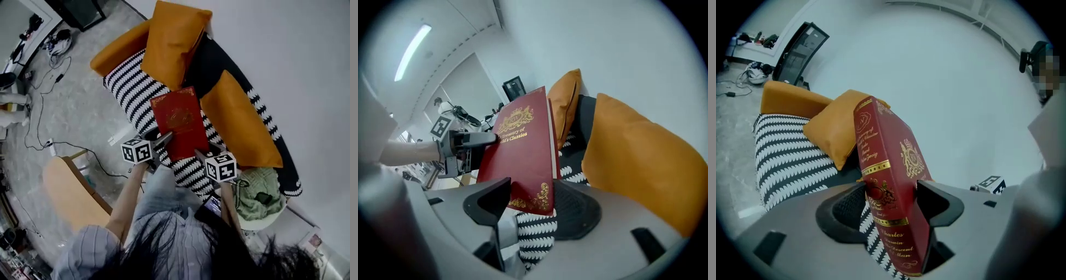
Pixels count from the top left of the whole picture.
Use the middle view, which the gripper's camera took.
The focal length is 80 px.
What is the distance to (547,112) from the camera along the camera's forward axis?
12.6 cm

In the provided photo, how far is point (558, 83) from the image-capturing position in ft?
1.642

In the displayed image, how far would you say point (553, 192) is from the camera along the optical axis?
8.3 centimetres

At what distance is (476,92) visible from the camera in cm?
208.2

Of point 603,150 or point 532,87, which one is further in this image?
point 532,87

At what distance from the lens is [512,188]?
0.332 ft

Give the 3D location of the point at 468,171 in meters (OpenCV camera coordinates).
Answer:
(-0.179, 0.088, 0.184)

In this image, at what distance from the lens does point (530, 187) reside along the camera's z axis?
95mm

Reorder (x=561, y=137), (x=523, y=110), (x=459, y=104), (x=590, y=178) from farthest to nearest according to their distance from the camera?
(x=459, y=104) > (x=561, y=137) > (x=590, y=178) > (x=523, y=110)

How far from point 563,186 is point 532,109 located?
0.402 feet

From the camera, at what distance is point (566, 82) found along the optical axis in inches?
17.12

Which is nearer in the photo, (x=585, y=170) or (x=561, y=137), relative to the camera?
(x=585, y=170)

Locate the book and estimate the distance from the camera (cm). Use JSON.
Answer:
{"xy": [521, 142], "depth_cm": 12.2}

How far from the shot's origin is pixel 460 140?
0.164 m

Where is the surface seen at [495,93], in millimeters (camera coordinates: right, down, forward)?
(-1175, -1414, 2213)

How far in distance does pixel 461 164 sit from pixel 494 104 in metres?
2.774

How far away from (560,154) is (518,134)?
1.543ft
